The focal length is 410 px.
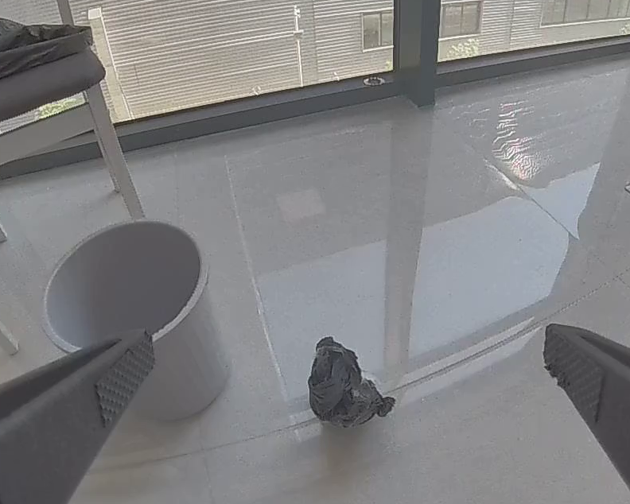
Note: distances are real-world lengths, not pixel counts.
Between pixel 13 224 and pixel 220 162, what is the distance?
58.2cm

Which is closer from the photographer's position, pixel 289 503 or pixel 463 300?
pixel 289 503

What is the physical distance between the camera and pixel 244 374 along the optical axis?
690 mm

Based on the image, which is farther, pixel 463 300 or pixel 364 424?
pixel 463 300

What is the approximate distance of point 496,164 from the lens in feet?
3.294

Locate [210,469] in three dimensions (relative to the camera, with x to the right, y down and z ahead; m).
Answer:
(-0.149, 0.318, 0.584)

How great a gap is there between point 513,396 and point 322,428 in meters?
0.293

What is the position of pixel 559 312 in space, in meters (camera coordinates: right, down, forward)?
(0.440, 0.130, 0.699)

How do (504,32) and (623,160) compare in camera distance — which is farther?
(504,32)

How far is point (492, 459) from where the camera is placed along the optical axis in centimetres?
55.6

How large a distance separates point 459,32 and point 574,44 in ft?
2.185

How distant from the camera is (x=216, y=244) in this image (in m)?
0.896

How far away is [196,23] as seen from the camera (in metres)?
1.033

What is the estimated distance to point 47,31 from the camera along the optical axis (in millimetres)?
546

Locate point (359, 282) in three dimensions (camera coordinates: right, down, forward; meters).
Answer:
(0.085, 0.059, 0.802)

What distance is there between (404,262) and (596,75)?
1.282m

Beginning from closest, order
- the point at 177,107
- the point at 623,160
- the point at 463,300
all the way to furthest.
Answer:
the point at 463,300
the point at 623,160
the point at 177,107

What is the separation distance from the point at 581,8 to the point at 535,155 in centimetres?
98.5

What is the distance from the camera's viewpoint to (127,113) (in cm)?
116.1

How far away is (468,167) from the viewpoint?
3.310 feet

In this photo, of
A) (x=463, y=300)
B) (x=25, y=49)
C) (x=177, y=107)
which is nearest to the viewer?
(x=25, y=49)

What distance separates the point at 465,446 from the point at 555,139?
35.81 inches

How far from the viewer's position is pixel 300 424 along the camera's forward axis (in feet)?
2.063
